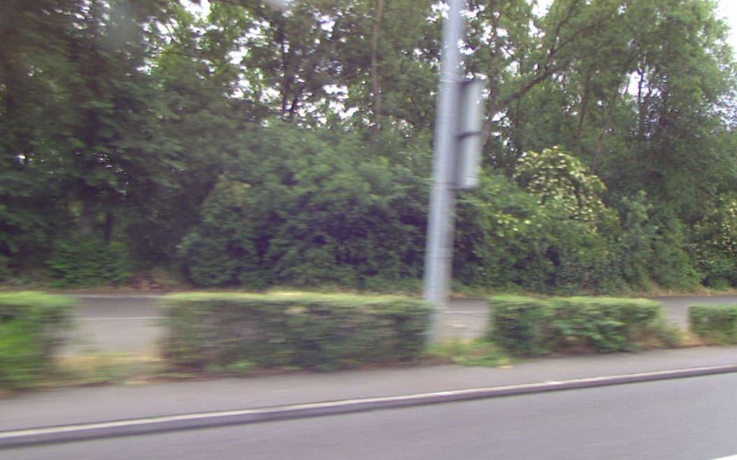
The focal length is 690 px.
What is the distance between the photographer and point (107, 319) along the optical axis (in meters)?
12.6

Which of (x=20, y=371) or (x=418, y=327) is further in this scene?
(x=418, y=327)

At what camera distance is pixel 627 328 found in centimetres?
1313

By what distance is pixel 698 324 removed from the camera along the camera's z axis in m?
14.5

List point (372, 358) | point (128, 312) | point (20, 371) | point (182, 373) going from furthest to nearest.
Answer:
point (128, 312) → point (372, 358) → point (182, 373) → point (20, 371)

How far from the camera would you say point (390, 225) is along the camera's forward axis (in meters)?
25.7

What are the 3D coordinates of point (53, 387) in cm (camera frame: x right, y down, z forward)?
(-334, 160, 705)

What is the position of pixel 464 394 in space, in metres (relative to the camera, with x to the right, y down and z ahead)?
(1.17, 1.93, 8.40)

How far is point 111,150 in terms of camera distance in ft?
76.3

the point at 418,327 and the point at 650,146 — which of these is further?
the point at 650,146

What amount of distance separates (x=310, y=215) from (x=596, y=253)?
1533cm

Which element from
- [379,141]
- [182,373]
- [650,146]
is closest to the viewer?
[182,373]

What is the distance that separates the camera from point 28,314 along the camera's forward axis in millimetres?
7083

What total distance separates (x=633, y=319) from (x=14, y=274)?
19.7 m

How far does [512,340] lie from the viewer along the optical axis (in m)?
11.2

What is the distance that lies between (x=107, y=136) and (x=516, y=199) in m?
16.5

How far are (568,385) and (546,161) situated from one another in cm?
2474

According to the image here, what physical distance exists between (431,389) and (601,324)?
5.58 metres

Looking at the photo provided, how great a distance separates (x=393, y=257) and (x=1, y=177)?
13717 millimetres

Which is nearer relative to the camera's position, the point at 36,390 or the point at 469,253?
the point at 36,390

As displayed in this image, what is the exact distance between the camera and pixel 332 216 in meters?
23.8

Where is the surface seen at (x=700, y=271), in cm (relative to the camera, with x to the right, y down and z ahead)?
(2038, 254, 4381)

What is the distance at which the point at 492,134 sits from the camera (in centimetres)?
5024
